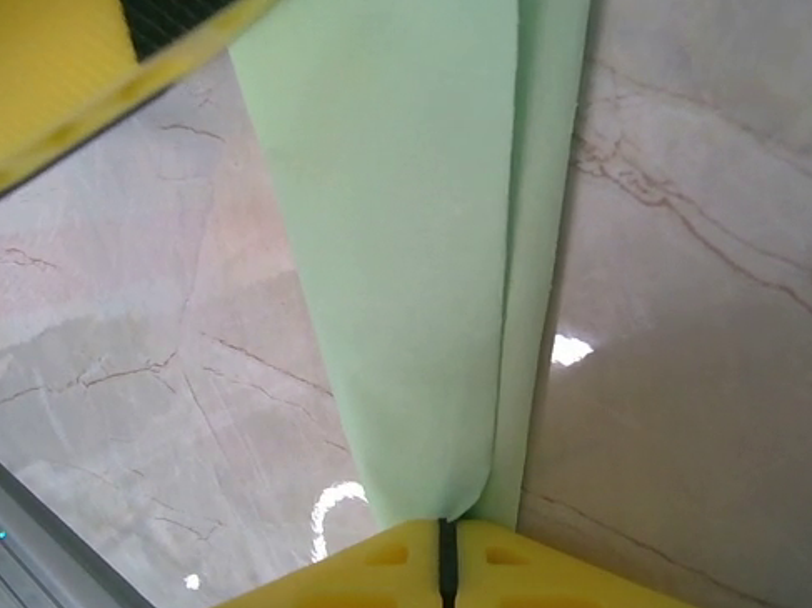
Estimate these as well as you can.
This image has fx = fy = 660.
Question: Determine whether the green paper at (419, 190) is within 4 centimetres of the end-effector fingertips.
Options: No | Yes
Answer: No

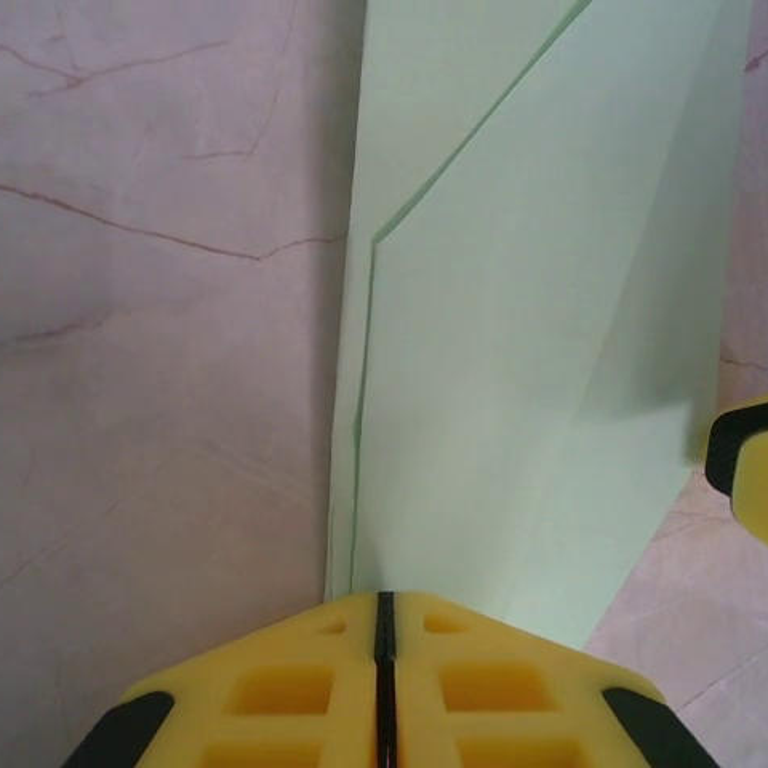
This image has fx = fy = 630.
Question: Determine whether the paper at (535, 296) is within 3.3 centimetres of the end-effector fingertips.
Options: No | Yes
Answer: No

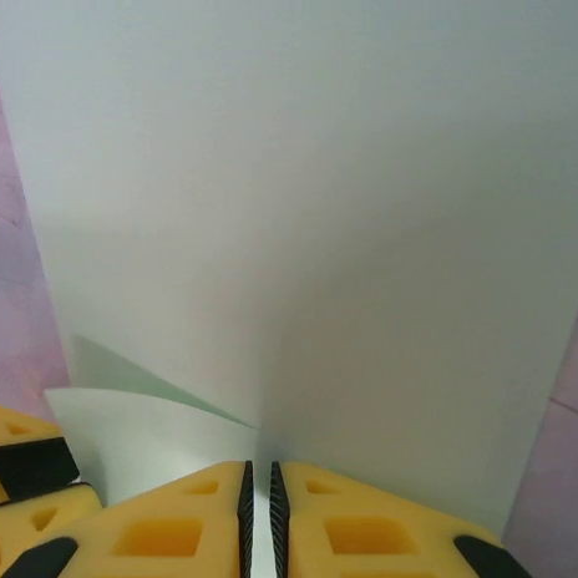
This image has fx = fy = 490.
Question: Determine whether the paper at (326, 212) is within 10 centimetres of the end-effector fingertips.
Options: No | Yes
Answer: Yes

